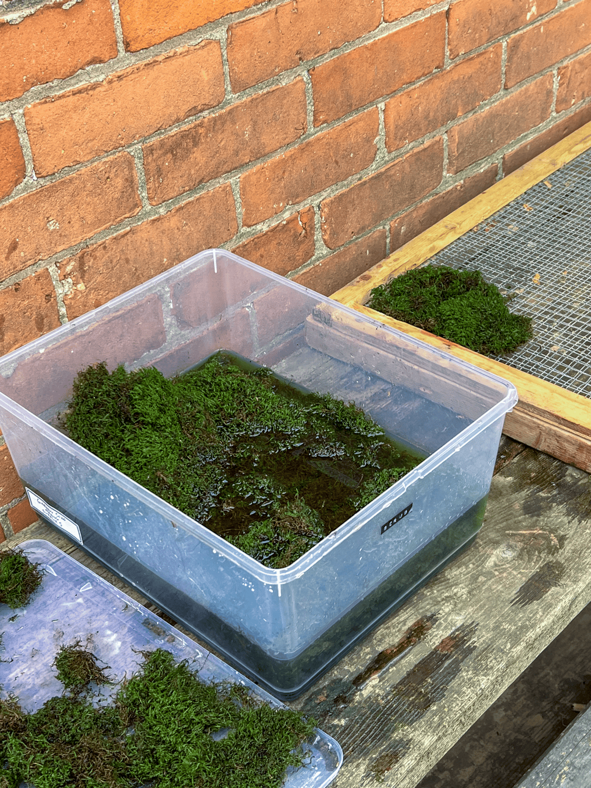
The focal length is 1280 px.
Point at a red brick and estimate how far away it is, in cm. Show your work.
Position in the image: (124, 107)
Endpoints: (31, 147), (221, 65)
Size in pixels = sqrt((221 - 31)**2 + (147 - 65)**2) = 207 px
Actual size ~ 17.6 cm
Distance from the camera = focal length * actual size / size in pixels = 1280 * 17.6 / 207 = 108.8 cm
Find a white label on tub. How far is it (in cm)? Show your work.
Position in the image: (53, 515)
Endpoints: (24, 488), (82, 543)
Size in pixels = sqrt((82 - 24)**2 + (543 - 488)**2) = 80 px
Actual size ~ 6.8 cm
Distance from the camera = focal length * actual size / size in pixels = 1280 * 6.8 / 80 = 108.8 cm
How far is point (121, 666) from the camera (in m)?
0.962
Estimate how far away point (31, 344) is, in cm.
106.7
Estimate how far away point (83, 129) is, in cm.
106.6
